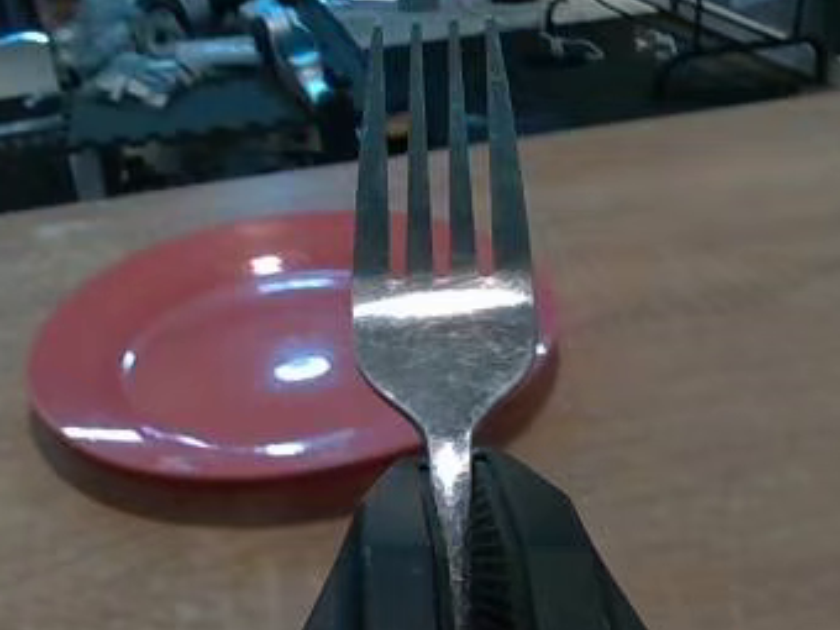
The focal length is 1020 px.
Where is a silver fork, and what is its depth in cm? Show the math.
Location: (445, 337)
Opposite edges: (354, 327), (537, 327)
Size in pixels = 537 - 354 = 183 px
Real size: about 2.4 cm
Distance from the camera = focal length * real size / size in pixels = 1020 * 2.4 / 183 = 13.4 cm
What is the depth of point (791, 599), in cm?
26.4
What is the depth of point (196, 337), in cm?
41.4
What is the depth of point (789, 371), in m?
0.355
